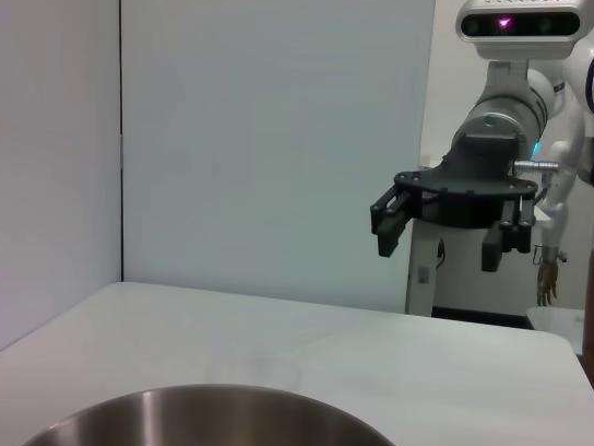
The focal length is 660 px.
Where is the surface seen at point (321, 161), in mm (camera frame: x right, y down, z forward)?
(32, -80, 859)

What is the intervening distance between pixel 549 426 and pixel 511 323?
7.105 feet

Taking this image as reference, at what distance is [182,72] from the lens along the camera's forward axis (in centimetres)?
87.0

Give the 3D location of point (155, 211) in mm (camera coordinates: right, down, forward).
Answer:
(-197, -16, 924)

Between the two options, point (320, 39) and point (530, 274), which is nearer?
point (320, 39)

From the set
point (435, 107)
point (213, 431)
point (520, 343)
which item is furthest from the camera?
point (435, 107)

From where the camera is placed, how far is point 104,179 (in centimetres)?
87.3

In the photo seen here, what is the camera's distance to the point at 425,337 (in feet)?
2.58

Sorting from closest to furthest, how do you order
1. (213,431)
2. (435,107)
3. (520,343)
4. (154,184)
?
(213,431)
(520,343)
(154,184)
(435,107)

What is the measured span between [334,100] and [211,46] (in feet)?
0.57

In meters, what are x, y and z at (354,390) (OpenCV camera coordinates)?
(0.055, 0.161, 0.641)

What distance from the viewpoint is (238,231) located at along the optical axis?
2.969 feet

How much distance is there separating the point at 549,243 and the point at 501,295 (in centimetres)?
28.6

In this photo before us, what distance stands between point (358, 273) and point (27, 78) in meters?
0.46

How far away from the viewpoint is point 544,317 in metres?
2.54

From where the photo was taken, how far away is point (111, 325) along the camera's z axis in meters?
0.78

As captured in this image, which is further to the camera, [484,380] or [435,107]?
[435,107]

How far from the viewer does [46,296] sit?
76.3 centimetres

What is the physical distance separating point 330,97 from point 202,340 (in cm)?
33.8

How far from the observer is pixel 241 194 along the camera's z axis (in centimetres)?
89.2

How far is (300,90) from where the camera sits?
0.84 meters

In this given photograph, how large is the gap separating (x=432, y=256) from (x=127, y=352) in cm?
131.2

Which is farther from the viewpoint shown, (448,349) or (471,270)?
(471,270)
